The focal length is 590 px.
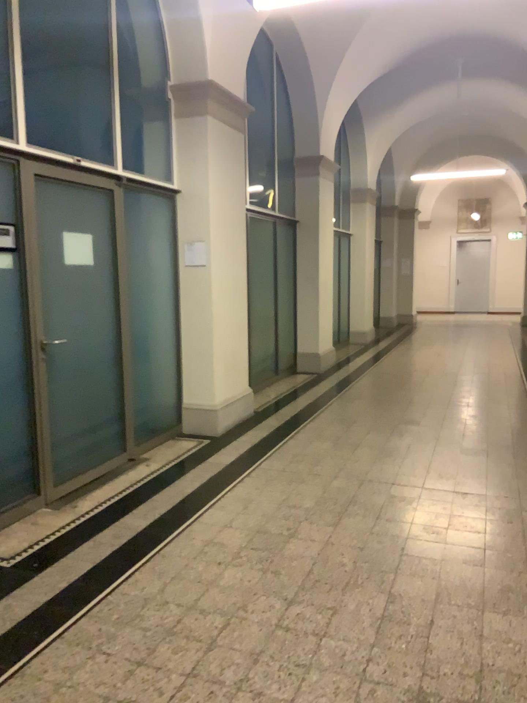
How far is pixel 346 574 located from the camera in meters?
2.85

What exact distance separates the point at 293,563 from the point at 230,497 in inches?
37.0

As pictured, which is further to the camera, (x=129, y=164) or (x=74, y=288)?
(x=129, y=164)

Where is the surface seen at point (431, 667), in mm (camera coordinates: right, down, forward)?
(626, 1201, 2180)

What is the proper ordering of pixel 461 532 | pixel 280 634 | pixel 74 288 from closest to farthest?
1. pixel 280 634
2. pixel 461 532
3. pixel 74 288

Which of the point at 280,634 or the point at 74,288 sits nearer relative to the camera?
the point at 280,634

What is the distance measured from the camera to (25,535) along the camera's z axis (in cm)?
325

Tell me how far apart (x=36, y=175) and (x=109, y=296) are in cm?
110

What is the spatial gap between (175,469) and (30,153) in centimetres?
235

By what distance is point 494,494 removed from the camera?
150 inches

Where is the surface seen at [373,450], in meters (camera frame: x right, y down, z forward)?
(0.89, 0.86, 4.72)

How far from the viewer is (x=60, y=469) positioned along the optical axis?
3891 millimetres

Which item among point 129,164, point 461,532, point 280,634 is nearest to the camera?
point 280,634

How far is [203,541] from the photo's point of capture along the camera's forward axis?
10.5 feet

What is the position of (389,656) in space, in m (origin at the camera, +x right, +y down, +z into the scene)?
(0.49, 1.19, 2.24)

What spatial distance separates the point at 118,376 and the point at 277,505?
1.68 meters

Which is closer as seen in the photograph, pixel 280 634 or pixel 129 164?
pixel 280 634

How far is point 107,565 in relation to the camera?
294 cm

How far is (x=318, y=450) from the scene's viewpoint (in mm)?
4770

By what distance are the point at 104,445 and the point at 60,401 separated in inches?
27.0

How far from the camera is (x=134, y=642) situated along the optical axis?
235cm

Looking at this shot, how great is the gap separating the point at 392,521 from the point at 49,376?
227 centimetres

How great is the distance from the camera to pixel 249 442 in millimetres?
4992
